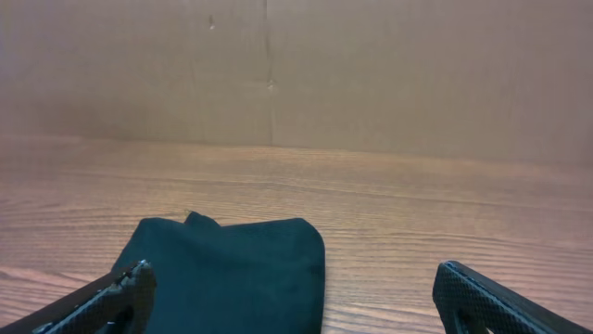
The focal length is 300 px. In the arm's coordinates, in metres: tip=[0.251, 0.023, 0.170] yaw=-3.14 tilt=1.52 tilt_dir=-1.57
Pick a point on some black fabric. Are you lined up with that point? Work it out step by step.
Black fabric: pixel (239, 273)
Where the gripper would land if it went straight down: below the image
Gap right in the image ~ -0.047 m
Gap up in the image ~ 0.117 m
Image right, in the arm's axes = (cos(yaw), sin(yaw)) = (cos(-3.14), sin(-3.14)) = (-1.000, -0.002)
Image up, in the arm's axes = (-sin(yaw), cos(yaw)) = (0.002, -1.000)
Move = gap right * image right + gap up * image up = -0.047 * (-1.000, -0.002) + 0.117 * (0.002, -1.000) = (0.047, -0.117) m
Goal = tip + move = (0.251, 0.023) + (0.047, -0.117) = (0.298, -0.094) m
Distance to move = sqrt(0.047**2 + (-0.117)**2) = 0.126 m
Lined up (within 0.02 m)? 0.126 >= 0.02, so no
